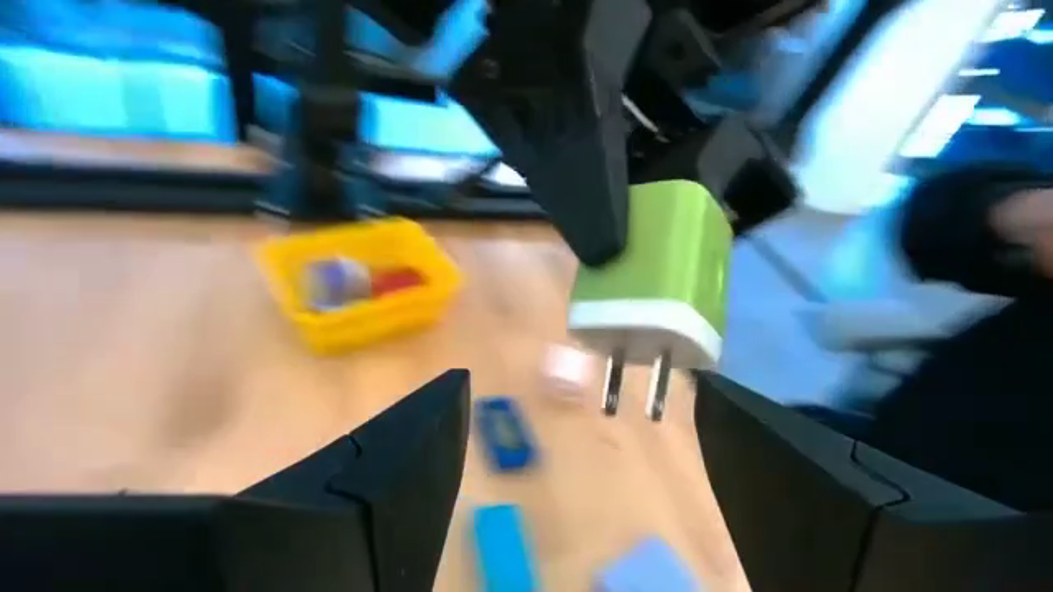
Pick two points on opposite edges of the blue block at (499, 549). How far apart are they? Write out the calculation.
Real size ≈ 3.5 cm
Opposite edges: (478, 552), (528, 546)
Size in pixels = sqrt((528 - 478)^2 + (552 - 546)^2) = 50 px
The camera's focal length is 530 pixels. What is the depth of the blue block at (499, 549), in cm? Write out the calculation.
Distance = focal length * real size / size in pixels = 530 * 3.5 / 50 = 37.1 cm
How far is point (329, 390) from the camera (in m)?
0.449
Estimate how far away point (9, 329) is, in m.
0.424
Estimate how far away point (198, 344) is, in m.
0.455
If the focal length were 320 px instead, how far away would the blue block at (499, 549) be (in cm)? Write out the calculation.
Distance = focal length * real size / size in pixels = 320 * 3.5 / 50 = 22.4 cm
